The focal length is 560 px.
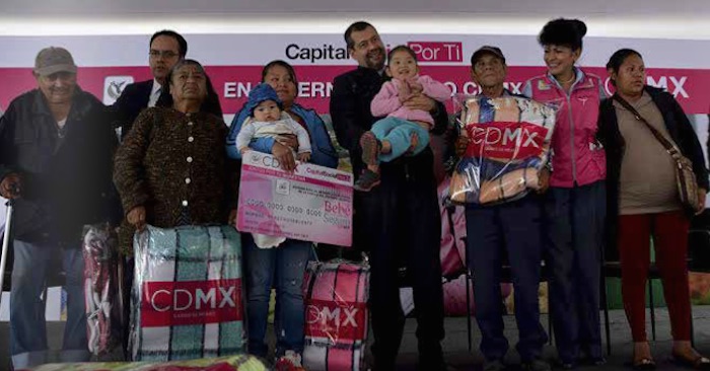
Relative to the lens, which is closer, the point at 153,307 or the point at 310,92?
the point at 153,307

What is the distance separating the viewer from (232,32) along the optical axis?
11.8 feet

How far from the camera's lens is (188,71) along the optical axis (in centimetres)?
242

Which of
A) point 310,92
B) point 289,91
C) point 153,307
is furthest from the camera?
point 310,92

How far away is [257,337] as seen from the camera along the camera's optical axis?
7.79 ft

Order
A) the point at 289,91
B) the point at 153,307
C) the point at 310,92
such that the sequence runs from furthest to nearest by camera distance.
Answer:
the point at 310,92, the point at 289,91, the point at 153,307

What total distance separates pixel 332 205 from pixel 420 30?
158cm

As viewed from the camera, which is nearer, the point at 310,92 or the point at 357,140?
the point at 357,140

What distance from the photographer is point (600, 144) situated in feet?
8.77

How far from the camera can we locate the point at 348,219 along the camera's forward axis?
257 centimetres

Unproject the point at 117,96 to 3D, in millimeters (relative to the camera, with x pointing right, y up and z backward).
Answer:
(-1485, 554, -3484)

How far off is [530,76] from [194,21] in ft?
7.15

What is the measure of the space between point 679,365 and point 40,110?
325cm

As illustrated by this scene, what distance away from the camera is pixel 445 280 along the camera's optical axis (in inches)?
130

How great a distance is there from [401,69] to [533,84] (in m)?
0.70

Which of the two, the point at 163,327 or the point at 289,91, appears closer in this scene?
the point at 163,327

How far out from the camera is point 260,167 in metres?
2.38

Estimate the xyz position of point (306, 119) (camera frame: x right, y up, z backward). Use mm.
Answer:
(-221, 305, -2559)

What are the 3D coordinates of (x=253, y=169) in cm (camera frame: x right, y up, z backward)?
(-43, 7, -237)

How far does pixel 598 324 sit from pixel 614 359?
0.26m

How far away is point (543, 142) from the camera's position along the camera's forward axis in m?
2.48

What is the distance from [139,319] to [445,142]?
1.53 m

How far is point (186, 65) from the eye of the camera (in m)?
2.44
